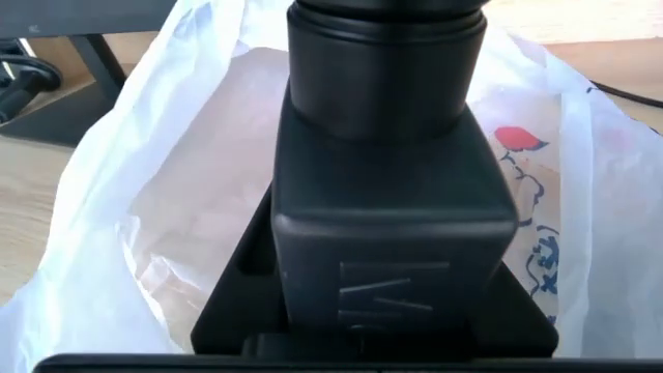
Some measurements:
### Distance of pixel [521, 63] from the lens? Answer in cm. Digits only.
18.8

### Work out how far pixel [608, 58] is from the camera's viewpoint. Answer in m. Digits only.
0.358

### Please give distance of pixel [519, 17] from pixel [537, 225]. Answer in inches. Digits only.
13.2

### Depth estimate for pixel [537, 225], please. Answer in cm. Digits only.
21.0

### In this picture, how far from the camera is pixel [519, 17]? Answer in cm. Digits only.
42.0

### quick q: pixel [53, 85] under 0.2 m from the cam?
No.

